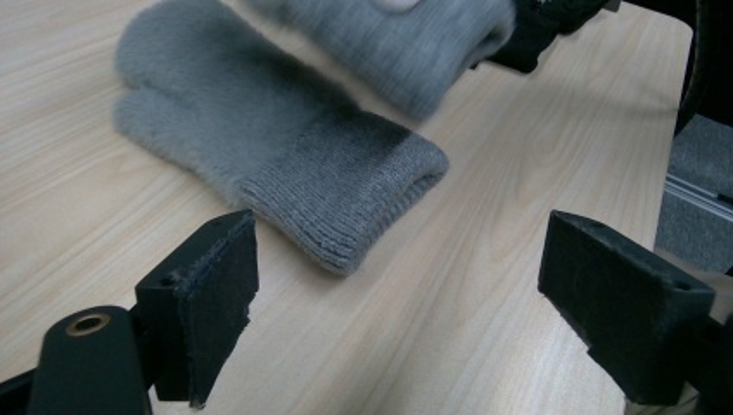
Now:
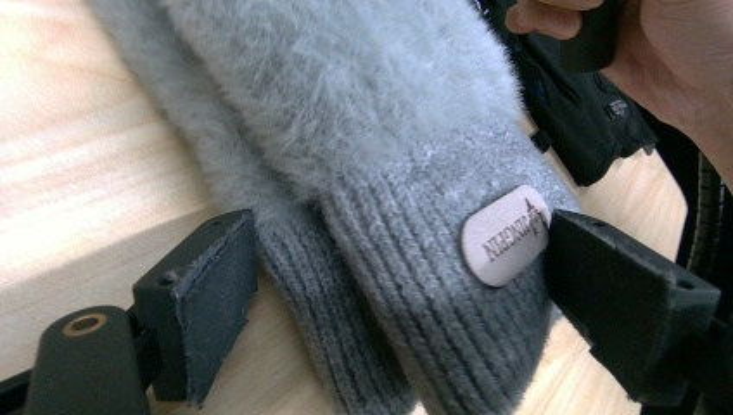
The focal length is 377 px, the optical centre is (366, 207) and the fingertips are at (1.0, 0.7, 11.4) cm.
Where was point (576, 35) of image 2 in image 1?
out of view
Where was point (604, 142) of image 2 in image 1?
[533, 29]
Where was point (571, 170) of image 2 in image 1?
[509, 65]
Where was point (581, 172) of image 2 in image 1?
[517, 63]
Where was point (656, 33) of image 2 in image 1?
out of view
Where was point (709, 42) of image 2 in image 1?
out of view
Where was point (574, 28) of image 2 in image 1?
out of view
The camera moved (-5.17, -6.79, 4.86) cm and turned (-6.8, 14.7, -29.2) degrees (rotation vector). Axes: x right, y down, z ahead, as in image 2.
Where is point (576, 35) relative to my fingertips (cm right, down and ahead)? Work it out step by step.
Same point in image 1: out of view, so can't triangulate
Estimated depth ≈ 18.7 cm
Right of the camera ≈ 10.5 cm
Down from the camera ≈ -8.7 cm
From the fingertips = (right, down, depth) - fingertips = (10.5, -8.7, 18.7) - (1.0, 0.7, 11.4) = (9.5, -9.4, 7.3) cm
Would closing now pinch that exact spot? no
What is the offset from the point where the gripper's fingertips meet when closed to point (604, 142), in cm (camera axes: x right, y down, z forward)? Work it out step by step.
Same point in image 1: (533, 29)
Lens distortion: small
Without the rotation = (533, 29) rotated by (6.8, -14.7, 29.2) degrees = (506, 72)
Disparity in x = 506 - 604 = -98 px
Pixels from centre = 506 - 366 = 140 px
Depth = (focal length · move right - pixels from centre · move ahead) / disparity = (377 · (-5.17) - 140 · 4.86) / (-98) = (-1949.09 - 680.4) / (-98) = -2629.49 / (-98) = 26.8 cm
Right of the camera ≈ 17.1 cm
Down from the camera ≈ -4.7 cm
From the fingertips = (right, down, depth) - fingertips = (17.1, -4.7, 26.8) - (1.0, 0.7, 11.4) = (16.1, -5.4, 15.4) cm
Would closing now pinch that exact spot? no
